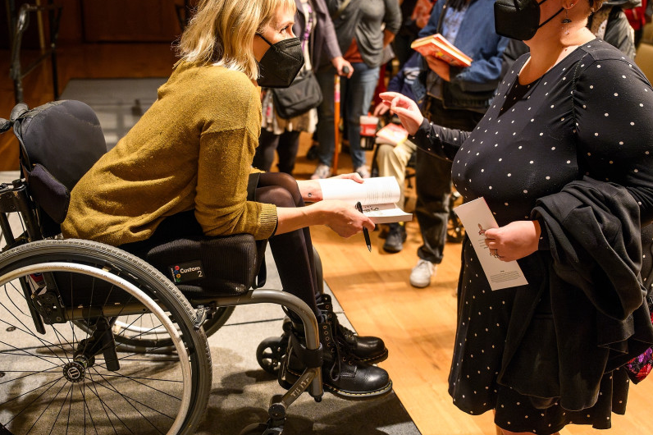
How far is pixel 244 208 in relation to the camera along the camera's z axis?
5.10 feet

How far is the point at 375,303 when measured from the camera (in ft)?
9.15

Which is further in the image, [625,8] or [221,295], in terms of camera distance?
[625,8]

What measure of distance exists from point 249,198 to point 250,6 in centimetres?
49

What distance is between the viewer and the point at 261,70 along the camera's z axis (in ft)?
5.65

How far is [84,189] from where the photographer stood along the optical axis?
63.1 inches

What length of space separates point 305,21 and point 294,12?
1857mm

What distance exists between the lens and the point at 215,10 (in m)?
1.58

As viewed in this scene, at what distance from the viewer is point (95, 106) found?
5331mm

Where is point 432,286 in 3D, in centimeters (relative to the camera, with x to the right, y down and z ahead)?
(48, 31, 296)

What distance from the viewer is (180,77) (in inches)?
61.3

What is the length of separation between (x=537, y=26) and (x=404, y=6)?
3893mm

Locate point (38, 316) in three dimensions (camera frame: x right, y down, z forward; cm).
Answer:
(-73, 25, 164)

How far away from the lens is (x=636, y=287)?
3.71ft

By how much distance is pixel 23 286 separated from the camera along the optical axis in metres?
1.65

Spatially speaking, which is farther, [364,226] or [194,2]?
[194,2]

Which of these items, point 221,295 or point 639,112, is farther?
point 221,295

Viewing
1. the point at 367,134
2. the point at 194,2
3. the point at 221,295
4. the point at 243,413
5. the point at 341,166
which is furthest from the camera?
the point at 194,2

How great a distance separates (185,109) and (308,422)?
3.40 feet

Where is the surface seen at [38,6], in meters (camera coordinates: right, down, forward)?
(-1.76, -1.29, 3.93)

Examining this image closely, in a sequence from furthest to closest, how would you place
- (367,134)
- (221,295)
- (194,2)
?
(194,2) → (367,134) → (221,295)

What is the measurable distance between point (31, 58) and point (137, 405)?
22.5 feet

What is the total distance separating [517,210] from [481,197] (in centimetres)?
7
